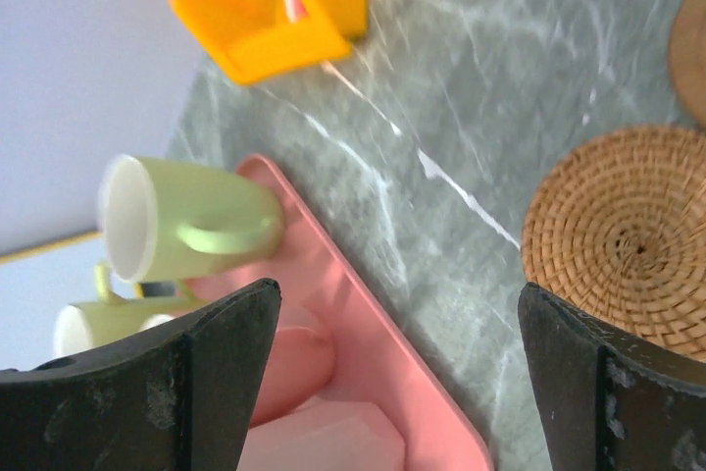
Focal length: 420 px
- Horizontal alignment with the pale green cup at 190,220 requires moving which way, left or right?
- Going by the photo, left.
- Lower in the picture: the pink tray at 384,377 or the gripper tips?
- The pink tray at 384,377 is lower in the picture.
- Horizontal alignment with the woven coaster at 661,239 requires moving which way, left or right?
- Going by the photo, right.
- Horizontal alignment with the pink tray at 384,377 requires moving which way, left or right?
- Going by the photo, left.
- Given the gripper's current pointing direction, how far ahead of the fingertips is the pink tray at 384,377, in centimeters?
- 2.2 cm more.
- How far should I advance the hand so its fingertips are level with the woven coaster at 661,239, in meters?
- Around 0.035 m to go.
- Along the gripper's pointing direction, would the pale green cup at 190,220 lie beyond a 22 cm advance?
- no
